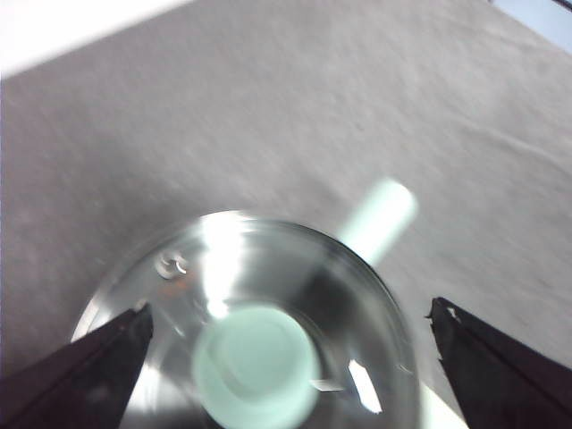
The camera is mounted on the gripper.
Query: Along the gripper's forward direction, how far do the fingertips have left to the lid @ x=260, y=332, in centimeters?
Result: Roughly 2.9 cm.
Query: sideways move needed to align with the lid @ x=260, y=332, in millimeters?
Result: About 14 mm left, I think.
